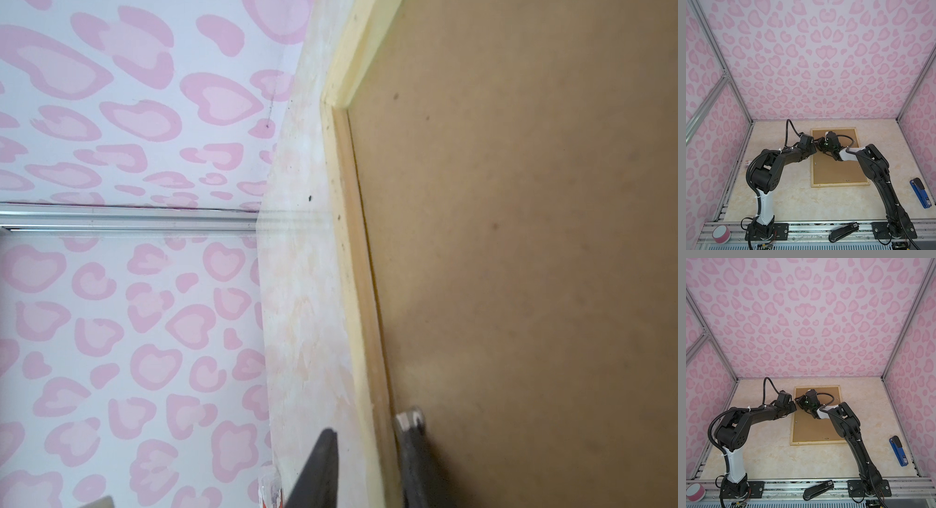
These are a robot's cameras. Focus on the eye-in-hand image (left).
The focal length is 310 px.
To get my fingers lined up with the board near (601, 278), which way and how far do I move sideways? 3.9 cm right
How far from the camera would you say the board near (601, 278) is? 5.0 cm
